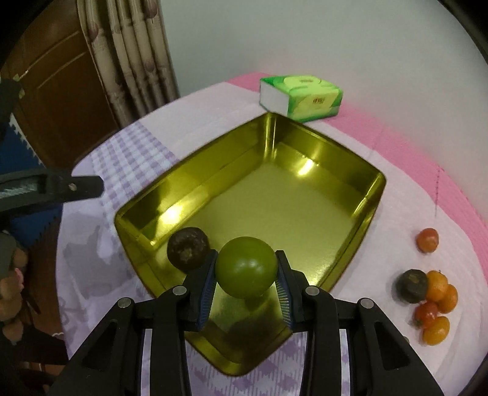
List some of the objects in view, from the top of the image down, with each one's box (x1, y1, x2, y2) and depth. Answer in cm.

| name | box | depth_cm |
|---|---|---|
| green tissue pack | [260, 75, 343, 122] | 25.7 |
| gold metal tray | [115, 113, 386, 375] | 22.5 |
| dark green round fruit | [167, 227, 210, 273] | 15.3 |

